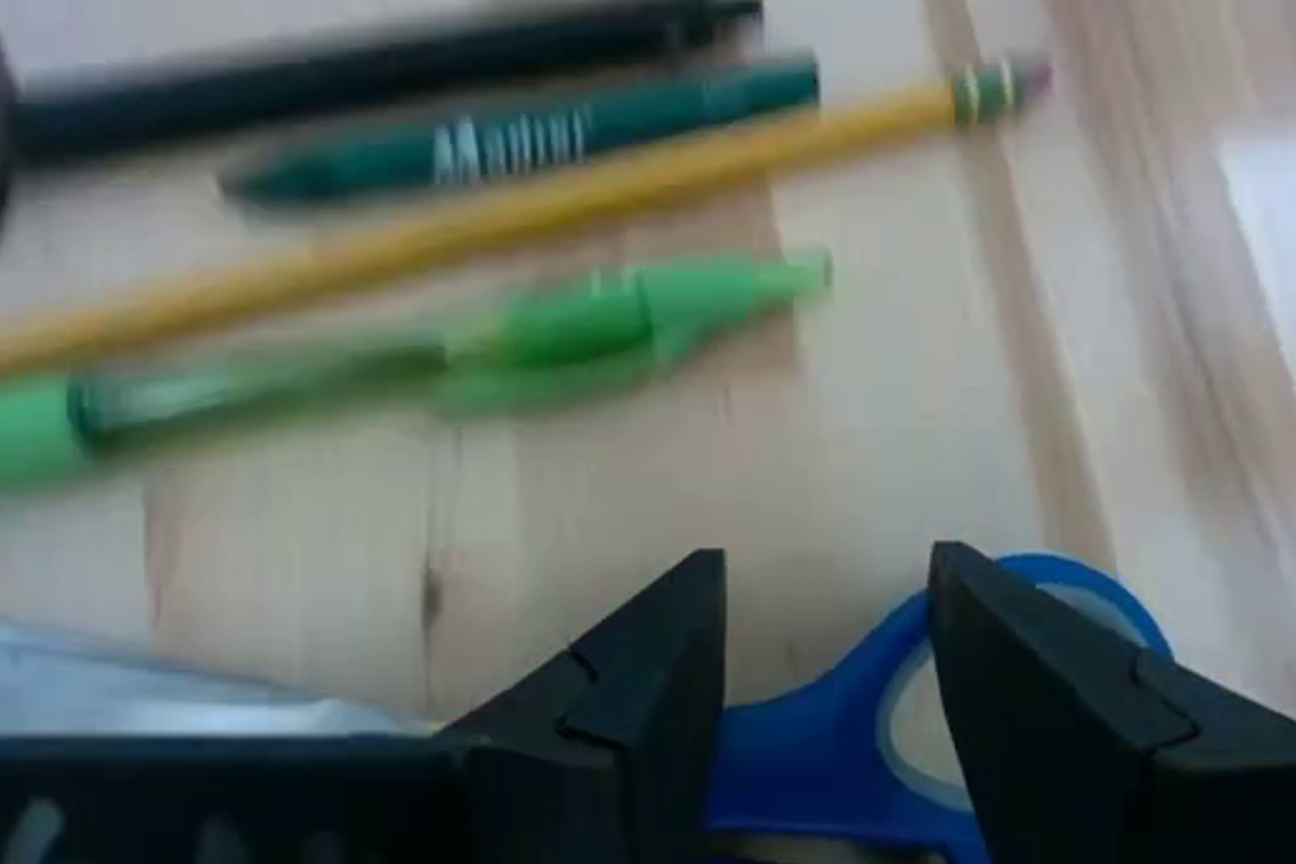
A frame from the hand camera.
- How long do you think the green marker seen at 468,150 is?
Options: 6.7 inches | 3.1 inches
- 3.1 inches
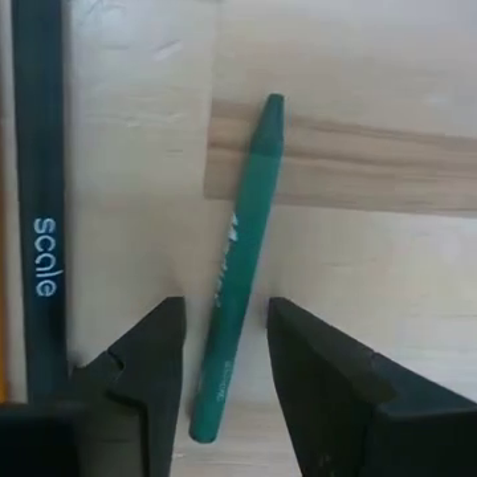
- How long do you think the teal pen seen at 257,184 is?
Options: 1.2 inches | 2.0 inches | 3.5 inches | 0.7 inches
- 3.5 inches
